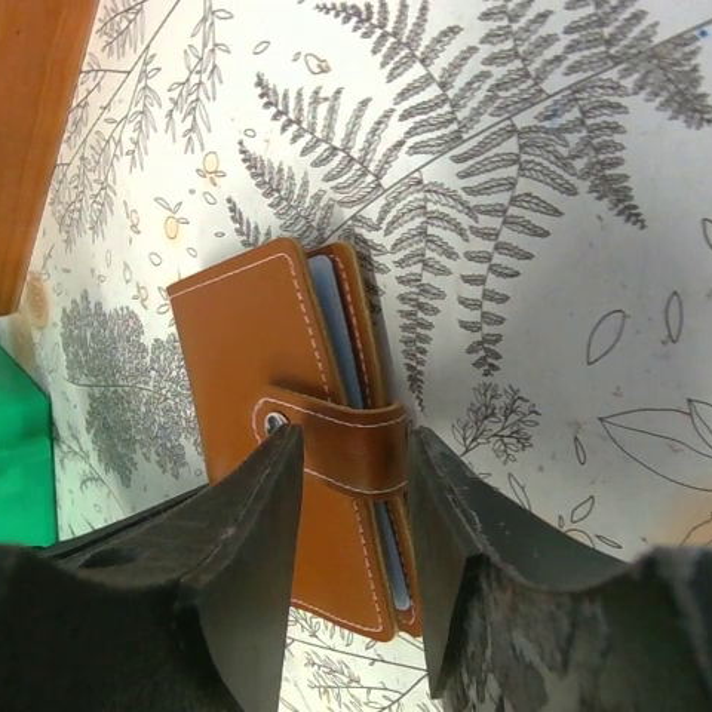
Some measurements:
Quick one: lateral offset from the jaws to the wallet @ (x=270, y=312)?
A: left 2.1 centimeters
B: right 2.1 centimeters
=> A: left 2.1 centimeters
Distance of the wallet from the lens?
A: 7.7 centimeters
B: 3.6 centimeters
C: 16.4 centimeters
=> C: 16.4 centimeters
